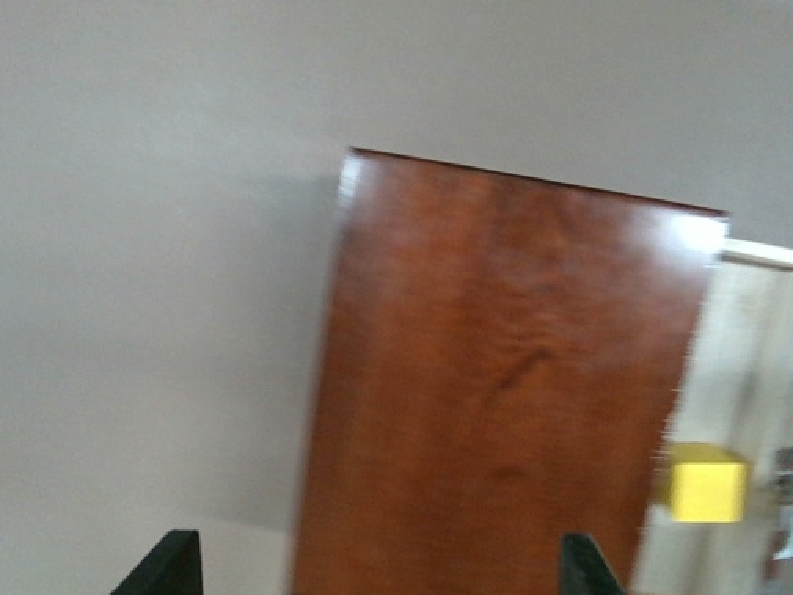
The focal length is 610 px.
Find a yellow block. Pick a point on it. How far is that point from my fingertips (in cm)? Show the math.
Where the fingertips would meet: pixel (379, 564), depth ≈ 16.4 cm
Yellow block: pixel (707, 489), depth ≈ 48.1 cm
Ahead = object depth - fingertip depth = 48.1 - 16.4 = 31.7 cm
Right of the fingertips ≈ 24.0 cm
Down from the fingertips ≈ 6.0 cm
Straight-line distance = √(ahead² + right² + down²) = √(31.7² + 24.0² + 6.0²) = 40.2 cm
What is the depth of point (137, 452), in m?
0.697
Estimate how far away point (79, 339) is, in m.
0.683
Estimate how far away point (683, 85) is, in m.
0.588
